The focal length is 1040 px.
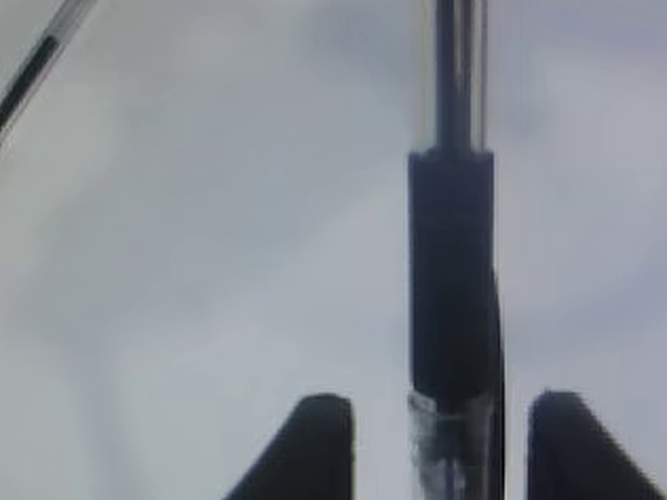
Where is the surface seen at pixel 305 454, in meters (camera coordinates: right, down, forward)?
(-0.003, 0.020, 0.103)

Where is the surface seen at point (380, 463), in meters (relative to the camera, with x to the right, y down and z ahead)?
(0.016, 0.070, 0.346)

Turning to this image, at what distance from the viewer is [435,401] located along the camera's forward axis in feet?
0.373

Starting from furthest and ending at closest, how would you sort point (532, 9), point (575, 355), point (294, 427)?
point (532, 9), point (575, 355), point (294, 427)

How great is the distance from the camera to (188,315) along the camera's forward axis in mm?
370

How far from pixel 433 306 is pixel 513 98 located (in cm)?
27.1

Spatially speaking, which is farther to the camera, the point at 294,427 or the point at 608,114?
the point at 608,114

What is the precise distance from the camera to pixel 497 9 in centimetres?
38.0

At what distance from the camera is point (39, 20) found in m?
0.410

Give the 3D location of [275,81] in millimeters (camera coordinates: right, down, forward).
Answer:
(-22, -63, 387)

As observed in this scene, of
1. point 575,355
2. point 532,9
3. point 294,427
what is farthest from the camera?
point 532,9

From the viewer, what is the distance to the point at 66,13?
40.8cm

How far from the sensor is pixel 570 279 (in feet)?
1.150

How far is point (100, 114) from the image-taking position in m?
0.395

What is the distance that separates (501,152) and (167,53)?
132 mm

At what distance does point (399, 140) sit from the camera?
374 millimetres

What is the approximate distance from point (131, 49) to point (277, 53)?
0.056 meters

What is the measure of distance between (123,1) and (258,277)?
12.5 centimetres

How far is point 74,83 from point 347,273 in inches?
5.10

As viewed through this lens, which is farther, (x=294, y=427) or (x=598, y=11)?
(x=598, y=11)

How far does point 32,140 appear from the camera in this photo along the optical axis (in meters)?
0.397

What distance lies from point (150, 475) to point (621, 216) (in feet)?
0.597
